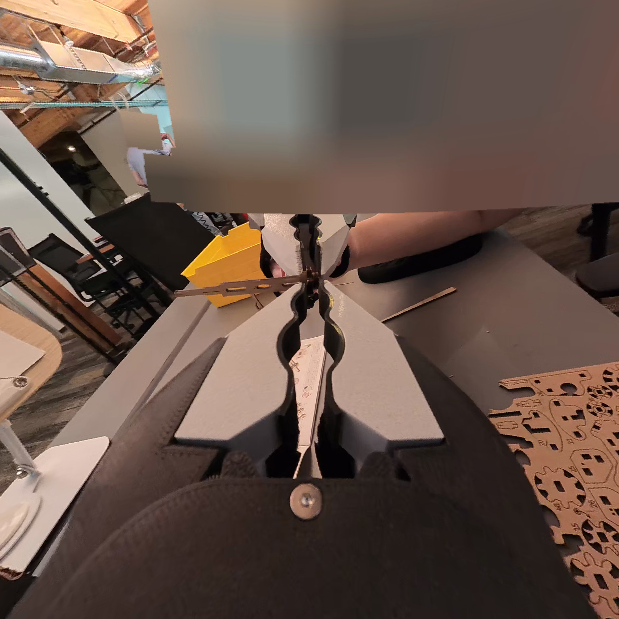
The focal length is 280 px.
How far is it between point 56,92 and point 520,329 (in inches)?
274.49

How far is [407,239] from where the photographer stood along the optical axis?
0.365m

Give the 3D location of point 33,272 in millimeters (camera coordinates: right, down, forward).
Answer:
(-2249, -304, 2292)

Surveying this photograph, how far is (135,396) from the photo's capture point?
0.466 m

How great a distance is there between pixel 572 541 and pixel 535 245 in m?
1.688

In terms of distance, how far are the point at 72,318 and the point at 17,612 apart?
308.8 centimetres

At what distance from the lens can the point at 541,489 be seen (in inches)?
6.64

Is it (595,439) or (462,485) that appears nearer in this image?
(462,485)

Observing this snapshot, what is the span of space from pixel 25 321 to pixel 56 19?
211.18 inches

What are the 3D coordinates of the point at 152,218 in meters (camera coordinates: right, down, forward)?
(-0.605, -0.352, 1.077)

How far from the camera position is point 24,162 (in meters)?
4.339

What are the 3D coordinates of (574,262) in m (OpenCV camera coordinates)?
(1.191, -0.214, 1.214)

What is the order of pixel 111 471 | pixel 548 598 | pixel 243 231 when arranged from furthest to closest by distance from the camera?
1. pixel 243 231
2. pixel 111 471
3. pixel 548 598

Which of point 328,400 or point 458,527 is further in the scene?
point 328,400

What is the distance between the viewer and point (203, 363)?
86 millimetres

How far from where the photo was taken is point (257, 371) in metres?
0.083

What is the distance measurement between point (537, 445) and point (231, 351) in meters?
0.220

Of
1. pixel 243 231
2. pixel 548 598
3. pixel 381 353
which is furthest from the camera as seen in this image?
pixel 243 231

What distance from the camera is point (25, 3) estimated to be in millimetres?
3043

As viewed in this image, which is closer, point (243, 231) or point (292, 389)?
point (292, 389)

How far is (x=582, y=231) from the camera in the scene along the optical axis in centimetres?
129.1

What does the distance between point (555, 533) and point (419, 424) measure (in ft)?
0.560

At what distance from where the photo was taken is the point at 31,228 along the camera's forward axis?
415.7 cm
